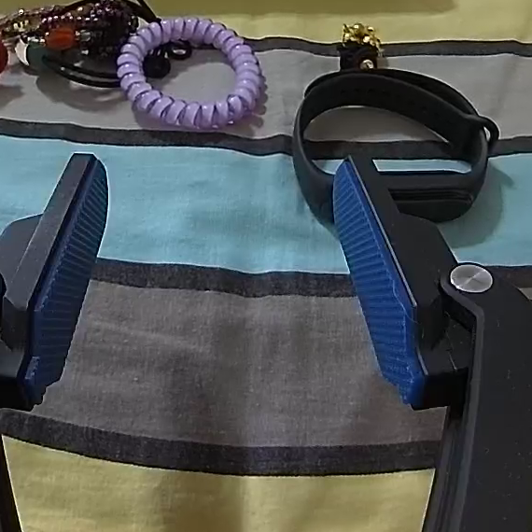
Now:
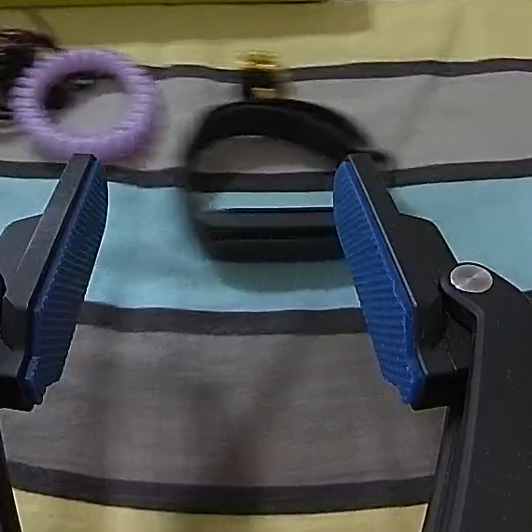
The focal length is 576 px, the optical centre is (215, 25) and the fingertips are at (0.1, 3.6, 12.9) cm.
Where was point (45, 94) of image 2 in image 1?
[142, 62]
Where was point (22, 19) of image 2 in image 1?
out of view
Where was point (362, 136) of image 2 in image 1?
[469, 106]
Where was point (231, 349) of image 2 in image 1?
[351, 310]
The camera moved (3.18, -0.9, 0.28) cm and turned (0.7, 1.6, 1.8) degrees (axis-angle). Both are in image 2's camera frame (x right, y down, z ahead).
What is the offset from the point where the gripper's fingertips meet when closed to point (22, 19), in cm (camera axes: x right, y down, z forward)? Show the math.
Match in image 1: out of view, so can't triangulate
Depth ≈ 25.5 cm
Right of the camera ≈ -8.9 cm
Down from the camera ≈ -0.3 cm
Offset = (right, down, depth) − fingertips = (-8.9, -0.3, 25.5) − (0.1, 3.6, 12.9) = (-9.0, -3.9, 12.6) cm
Between the fingers? no
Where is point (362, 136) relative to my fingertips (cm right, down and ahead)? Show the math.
Match in image 1: (469, 106)
Lens distortion: too large to triangulate
Depth ≈ 18.3 cm
Right of the camera ≈ 4.8 cm
Down from the camera ≈ 3.7 cm
Offset = (right, down, depth) − fingertips = (4.8, 3.7, 18.3) − (0.1, 3.6, 12.9) = (4.7, 0.1, 5.4) cm
Between the fingers? no
